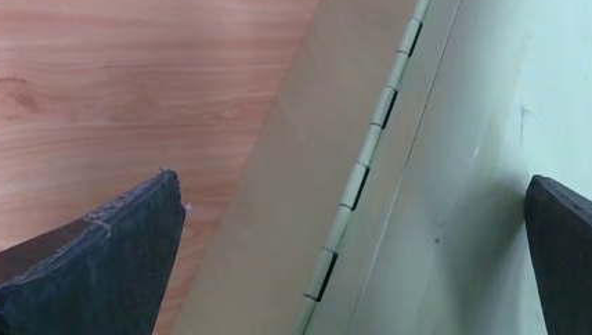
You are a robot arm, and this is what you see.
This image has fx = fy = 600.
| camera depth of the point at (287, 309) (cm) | 15.9 |
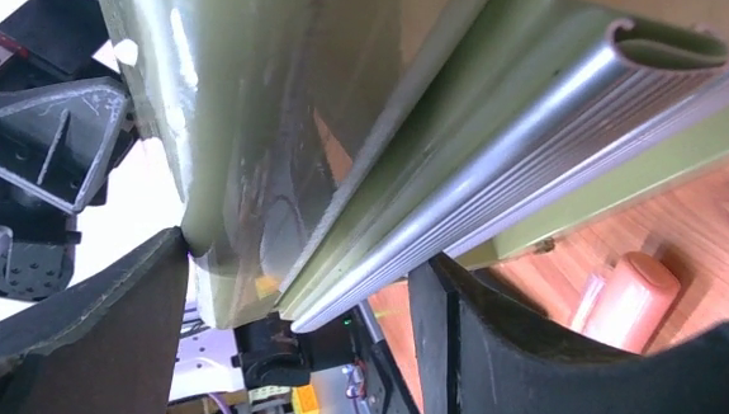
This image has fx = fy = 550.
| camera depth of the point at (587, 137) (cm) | 7.3 |
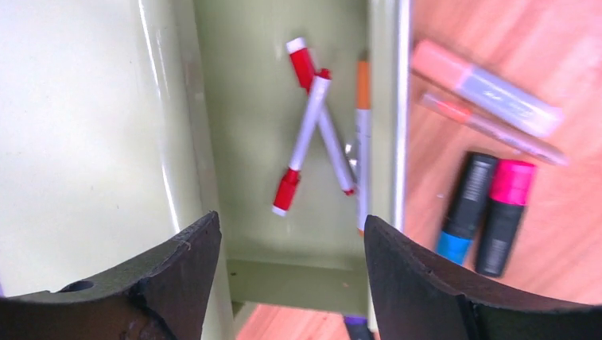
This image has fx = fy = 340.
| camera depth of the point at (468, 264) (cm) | 31.2 |
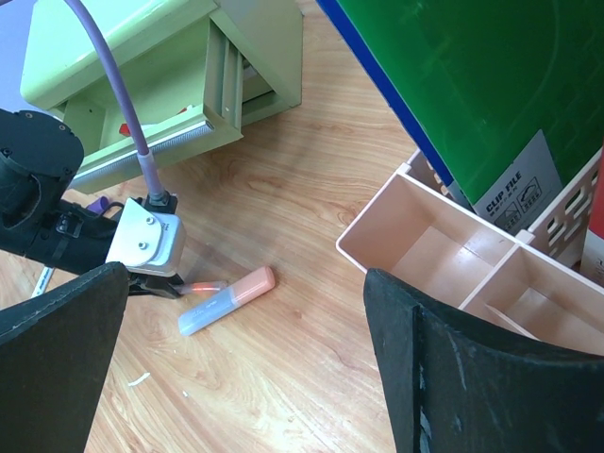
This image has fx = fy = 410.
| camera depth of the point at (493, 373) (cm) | 6.8 |
